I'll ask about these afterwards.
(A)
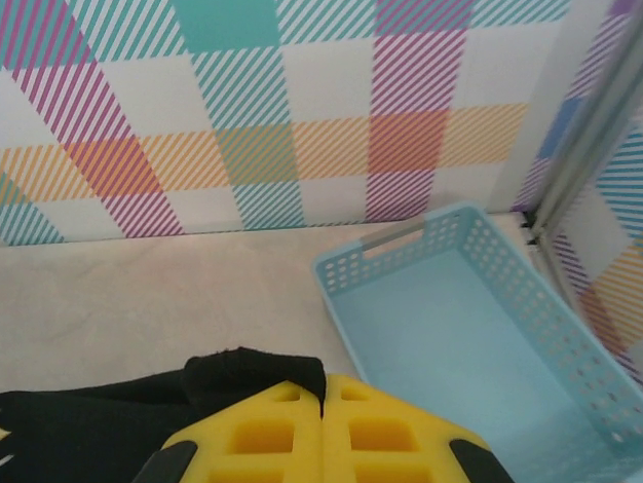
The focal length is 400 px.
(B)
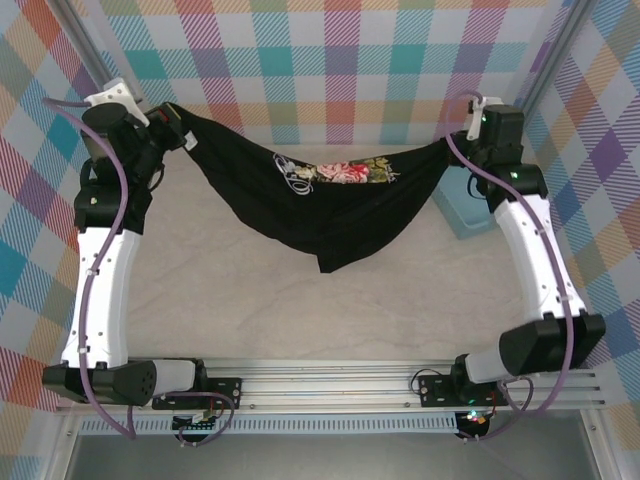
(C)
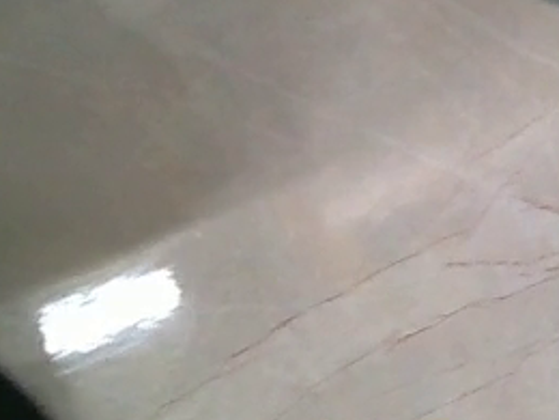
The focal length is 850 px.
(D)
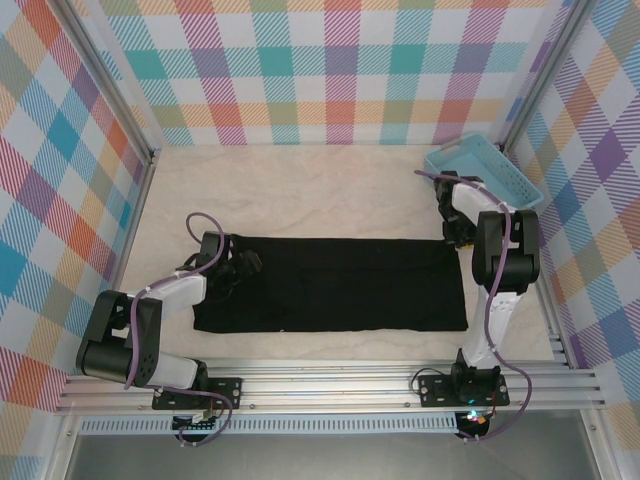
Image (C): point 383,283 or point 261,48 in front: point 261,48
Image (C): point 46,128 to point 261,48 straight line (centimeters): 3
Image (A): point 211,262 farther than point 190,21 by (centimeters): 19
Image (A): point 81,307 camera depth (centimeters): 51
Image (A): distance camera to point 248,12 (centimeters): 35
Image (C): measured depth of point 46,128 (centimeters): 10
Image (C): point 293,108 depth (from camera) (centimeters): 11
